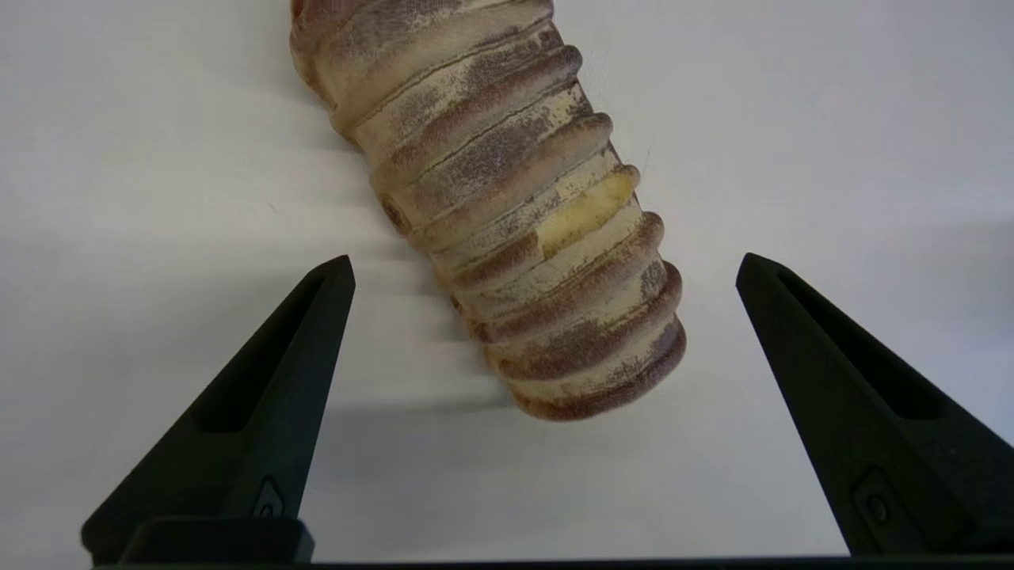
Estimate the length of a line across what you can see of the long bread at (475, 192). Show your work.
Physical span ≈ 6.2 cm
Edge pixels: (404, 237), (602, 113)
Span in pixels = √((602 - 404)² + (237 - 113)²) = 234 px
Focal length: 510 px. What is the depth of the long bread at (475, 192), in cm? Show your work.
Depth = focal length × physical span / span in pixels = 510 × 6.2 / 234 = 13.5 cm
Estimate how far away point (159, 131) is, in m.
0.136
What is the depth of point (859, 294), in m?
0.240
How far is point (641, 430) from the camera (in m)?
0.194
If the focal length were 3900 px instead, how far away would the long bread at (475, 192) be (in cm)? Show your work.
Depth = focal length × physical span / span in pixels = 3900 × 6.2 / 234 = 103.3 cm
